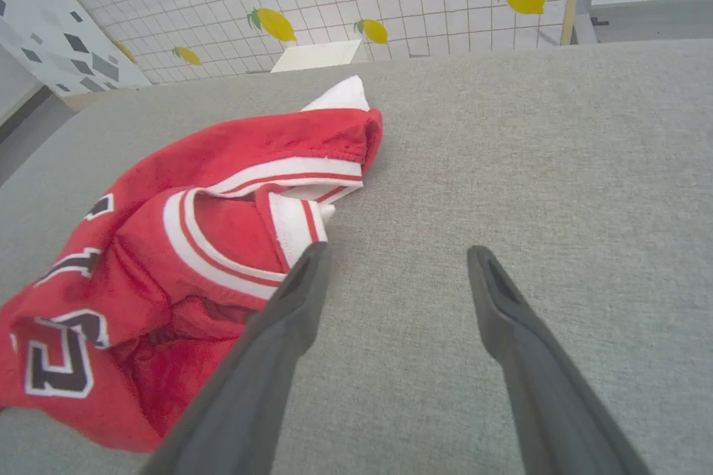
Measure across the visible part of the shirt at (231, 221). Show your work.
Real size ≈ 26.8 cm
Opposite edges: (38, 408), (363, 95)
Apparent size = √((363 - 38)² + (408 - 95)²) = 451 px
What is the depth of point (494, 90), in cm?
28.6
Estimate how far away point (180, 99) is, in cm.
41.3
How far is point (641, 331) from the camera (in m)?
0.16
